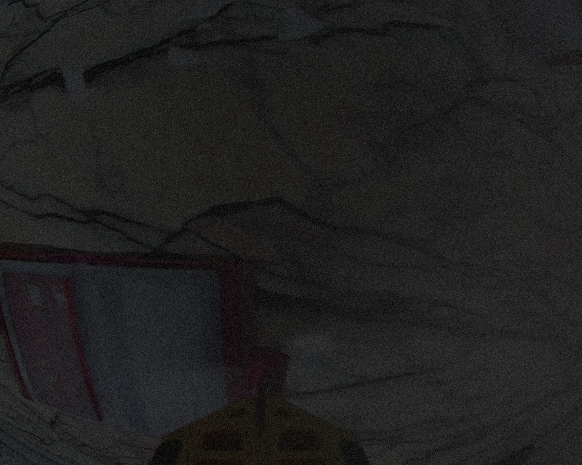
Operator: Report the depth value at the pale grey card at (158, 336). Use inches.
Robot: 4.7 inches
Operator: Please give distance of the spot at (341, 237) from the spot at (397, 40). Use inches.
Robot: 4.1 inches
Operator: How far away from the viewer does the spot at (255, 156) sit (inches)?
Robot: 4.8 inches
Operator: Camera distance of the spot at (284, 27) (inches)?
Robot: 4.5 inches
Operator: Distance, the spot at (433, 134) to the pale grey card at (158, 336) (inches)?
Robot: 6.1 inches
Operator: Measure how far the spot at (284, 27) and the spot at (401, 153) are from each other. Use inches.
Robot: 3.1 inches
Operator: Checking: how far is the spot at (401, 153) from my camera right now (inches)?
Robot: 4.8 inches
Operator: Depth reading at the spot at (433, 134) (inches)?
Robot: 4.7 inches
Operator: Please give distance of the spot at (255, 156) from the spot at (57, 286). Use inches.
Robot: 4.2 inches
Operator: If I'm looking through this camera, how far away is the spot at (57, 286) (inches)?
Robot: 4.5 inches
